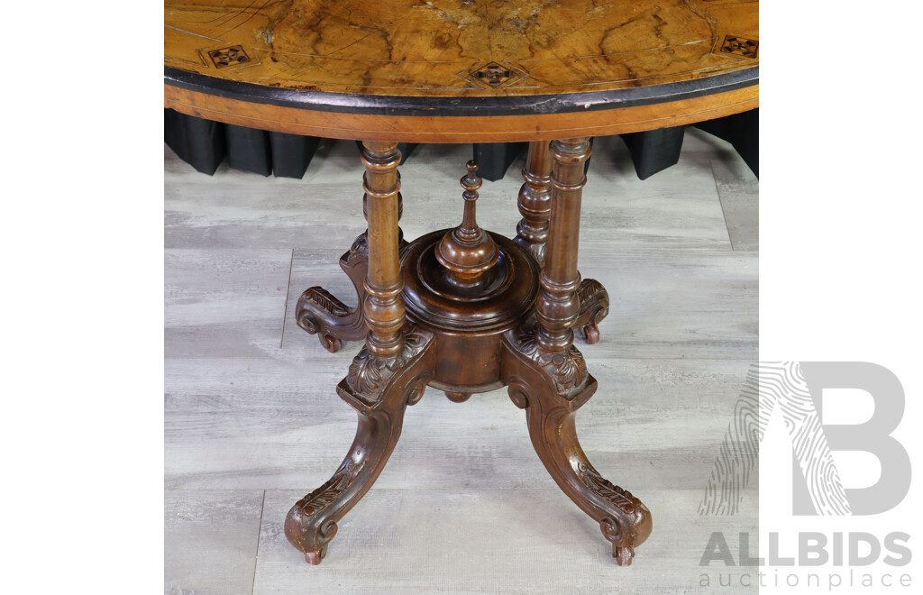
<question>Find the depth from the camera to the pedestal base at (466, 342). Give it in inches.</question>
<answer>86.3 in or so.</answer>
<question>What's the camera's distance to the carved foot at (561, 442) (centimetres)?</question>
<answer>Roughly 219.5 cm from the viewpoint.</answer>
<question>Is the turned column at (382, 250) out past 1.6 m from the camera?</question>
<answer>Yes.</answer>
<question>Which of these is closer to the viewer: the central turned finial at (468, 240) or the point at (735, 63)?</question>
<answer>That's the point at (735, 63).</answer>
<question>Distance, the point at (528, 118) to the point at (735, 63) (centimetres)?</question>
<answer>It's about 25.6 cm.</answer>
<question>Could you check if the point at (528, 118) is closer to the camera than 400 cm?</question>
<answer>Yes.</answer>
